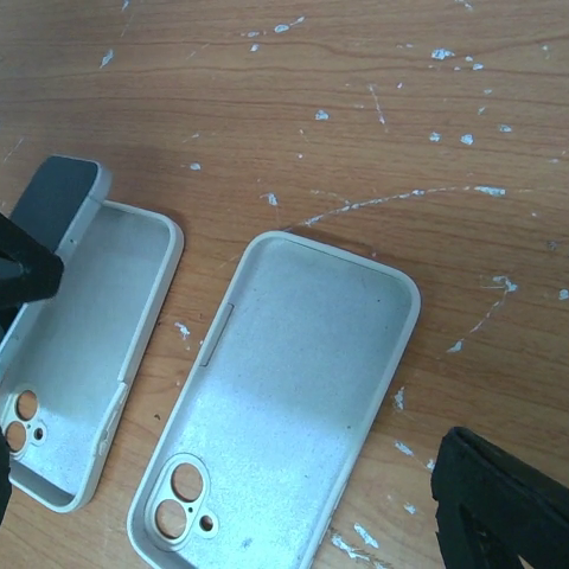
Prompt: The case seen at (270, 421): how far in front of the fingers, along the direction the hand points?
Response: Estimated 7.5 cm.

Prompt: So is the case seen at (270, 421) left of the fingers, or right of them?
Response: Confirmed: right.

